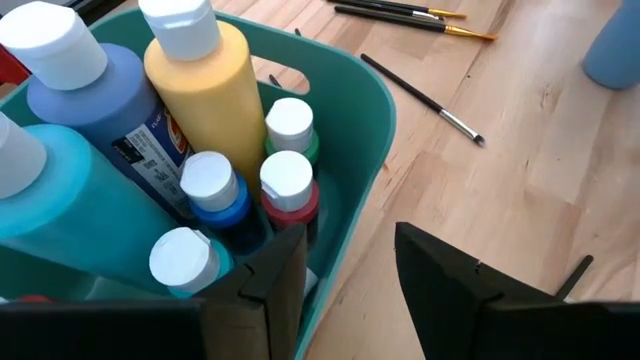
Based on this photo, what's the distance between the teal bin seen at column 372, row 150 and the paint bottles seen at column 200, row 74 in metres? Number only.
0.099
Pixel column 338, row 135 vs the paint bottles seen at column 200, row 74, which is nearer the lens?
paint bottles seen at column 200, row 74
Order pixel column 447, row 53 and the teal bin seen at column 372, row 150 by distance to the camera: which is closest?
teal bin seen at column 372, row 150
Find the depth of pixel column 554, row 104. Report lengths in metres. Number only.
0.321
Depth to pixel column 13, row 202, please. Report lengths in metres. Number only.
0.112
What's the difference between how far pixel column 165, row 156 is and how far pixel column 291, row 315 is from the camera in metres? Number only.
0.095
Quick sanity check: pixel column 445, row 320 more than 0.037 meters out from the camera? Answer yes or no.
Yes
